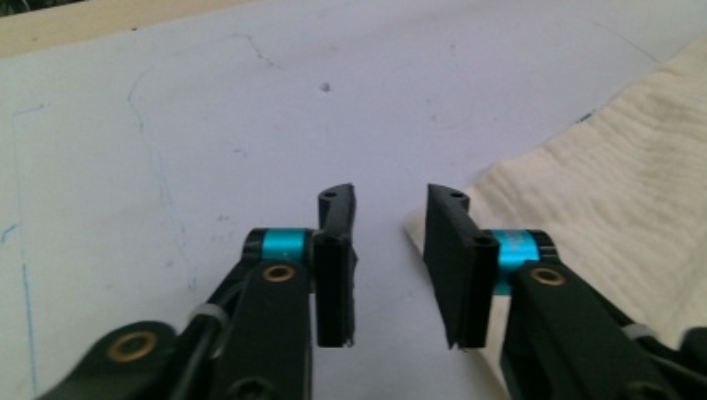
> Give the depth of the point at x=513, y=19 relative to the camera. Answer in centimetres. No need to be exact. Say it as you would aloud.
Twenty-four centimetres
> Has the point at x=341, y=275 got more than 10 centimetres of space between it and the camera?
No
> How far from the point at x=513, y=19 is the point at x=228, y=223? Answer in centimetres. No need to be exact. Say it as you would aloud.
Twenty-two centimetres
